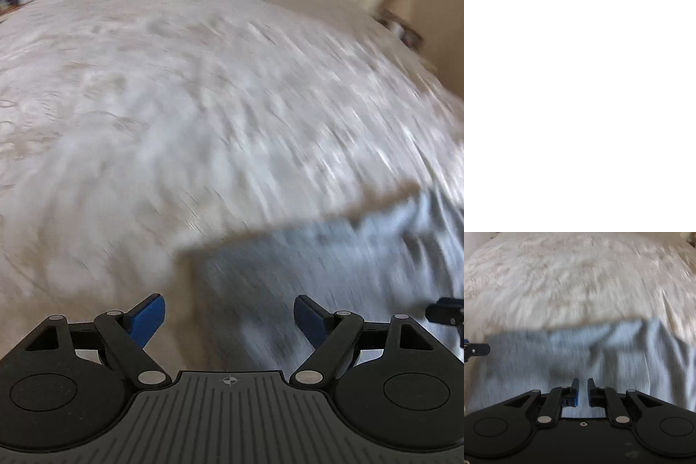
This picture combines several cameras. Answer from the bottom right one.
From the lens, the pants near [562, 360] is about 20 cm away.
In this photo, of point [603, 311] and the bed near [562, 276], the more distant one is the bed near [562, 276].
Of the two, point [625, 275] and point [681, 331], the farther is point [625, 275].
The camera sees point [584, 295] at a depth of 26 cm.
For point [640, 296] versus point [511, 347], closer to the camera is point [511, 347].
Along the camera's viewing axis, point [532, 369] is 19 cm out.
